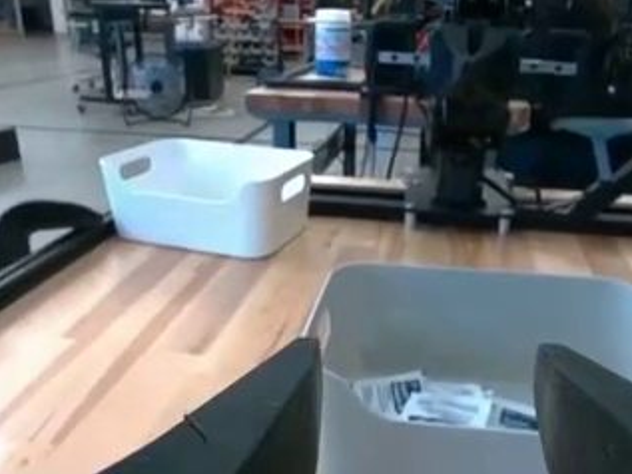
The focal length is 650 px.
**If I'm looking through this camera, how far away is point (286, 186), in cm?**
69.1

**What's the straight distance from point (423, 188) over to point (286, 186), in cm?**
23.8

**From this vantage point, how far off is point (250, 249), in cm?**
65.6

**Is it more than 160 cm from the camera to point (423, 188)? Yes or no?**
no

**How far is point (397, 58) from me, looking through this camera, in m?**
0.612

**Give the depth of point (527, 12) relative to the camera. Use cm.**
57.5

